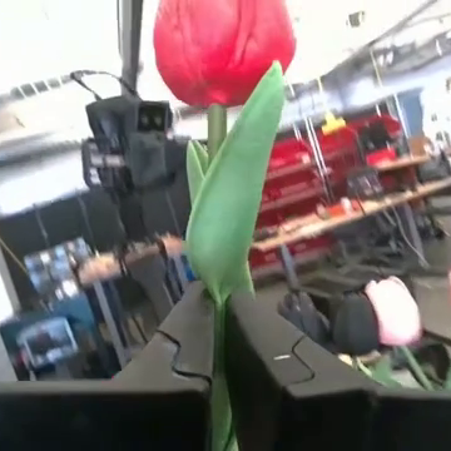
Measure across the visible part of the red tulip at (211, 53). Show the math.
Real size ≈ 3.5 cm
Edges: (155, 53), (293, 53)
Size in pixels = 293 - 155 = 138 px
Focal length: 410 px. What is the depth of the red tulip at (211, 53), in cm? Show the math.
Depth = focal length × real size / size in pixels = 410 × 3.5 / 138 = 10.4 cm
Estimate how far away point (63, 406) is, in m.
0.034
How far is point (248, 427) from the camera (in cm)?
7.7
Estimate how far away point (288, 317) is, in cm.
28.7
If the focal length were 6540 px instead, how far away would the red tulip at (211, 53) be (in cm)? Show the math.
Depth = focal length × real size / size in pixels = 6540 × 3.5 / 138 = 165.9 cm
